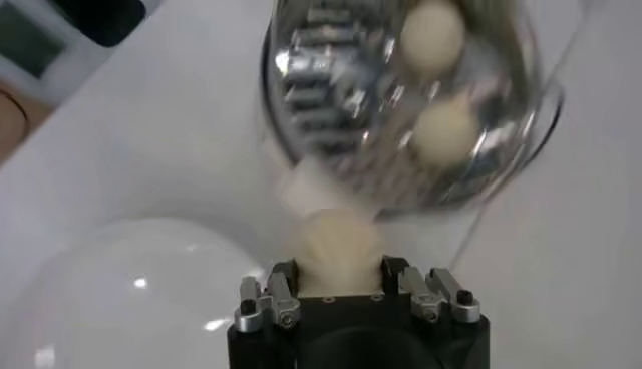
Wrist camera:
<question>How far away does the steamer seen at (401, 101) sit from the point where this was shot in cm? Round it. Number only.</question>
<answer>39</answer>
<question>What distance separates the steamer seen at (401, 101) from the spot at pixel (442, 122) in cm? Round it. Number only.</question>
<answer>6</answer>
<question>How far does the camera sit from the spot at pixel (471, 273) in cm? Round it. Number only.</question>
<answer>55</answer>
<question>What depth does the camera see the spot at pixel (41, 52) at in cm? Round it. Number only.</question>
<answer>84</answer>
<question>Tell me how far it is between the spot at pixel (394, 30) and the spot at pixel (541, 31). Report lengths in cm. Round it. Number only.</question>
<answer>42</answer>
